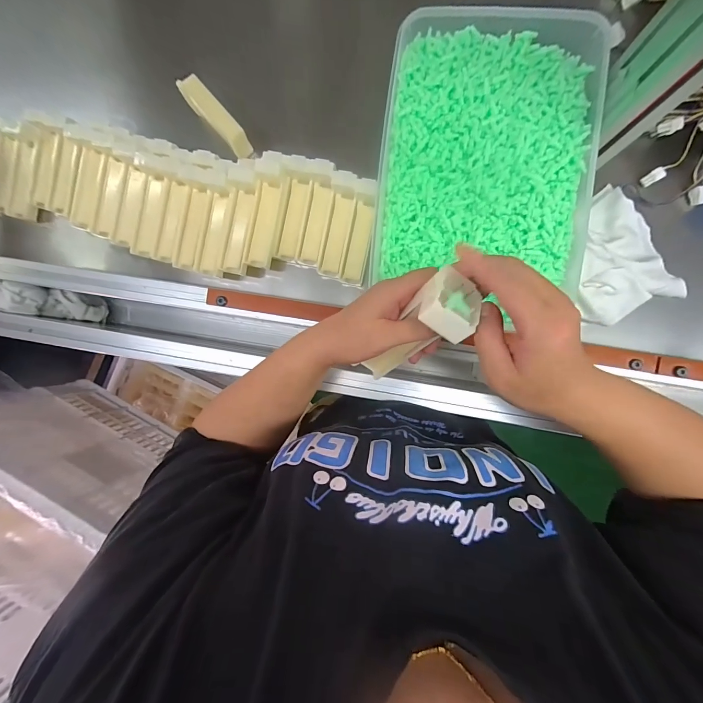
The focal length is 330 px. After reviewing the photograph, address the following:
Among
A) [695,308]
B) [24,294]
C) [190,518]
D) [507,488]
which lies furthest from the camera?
[695,308]

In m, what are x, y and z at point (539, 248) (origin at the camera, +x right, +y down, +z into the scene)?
(0.232, -0.126, 0.409)

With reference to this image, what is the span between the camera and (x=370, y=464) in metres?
0.259

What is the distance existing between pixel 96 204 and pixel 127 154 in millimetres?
93

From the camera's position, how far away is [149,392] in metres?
0.962

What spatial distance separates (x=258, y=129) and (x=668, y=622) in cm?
220.7

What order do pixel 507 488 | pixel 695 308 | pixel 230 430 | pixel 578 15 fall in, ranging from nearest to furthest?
pixel 507 488, pixel 230 430, pixel 578 15, pixel 695 308

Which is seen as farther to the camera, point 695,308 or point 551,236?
point 695,308

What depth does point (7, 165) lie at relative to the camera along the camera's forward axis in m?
0.547

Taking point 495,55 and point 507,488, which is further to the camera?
point 495,55

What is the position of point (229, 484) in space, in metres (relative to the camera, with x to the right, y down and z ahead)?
(-0.090, 0.098, 0.245)

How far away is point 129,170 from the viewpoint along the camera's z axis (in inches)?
19.61

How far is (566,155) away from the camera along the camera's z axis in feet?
1.290

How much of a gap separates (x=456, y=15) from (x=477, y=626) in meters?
0.595

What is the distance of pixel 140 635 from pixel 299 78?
2.274 m

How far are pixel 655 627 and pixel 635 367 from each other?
261mm

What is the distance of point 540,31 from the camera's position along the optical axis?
0.407 metres

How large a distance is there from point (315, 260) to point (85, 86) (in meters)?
1.023

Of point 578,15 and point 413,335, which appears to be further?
point 578,15

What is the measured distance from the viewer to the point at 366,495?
0.236 m

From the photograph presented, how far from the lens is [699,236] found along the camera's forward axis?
57.7 cm

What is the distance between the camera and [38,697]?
0.138m

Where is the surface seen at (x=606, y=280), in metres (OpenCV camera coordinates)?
(0.333, -0.092, 0.435)
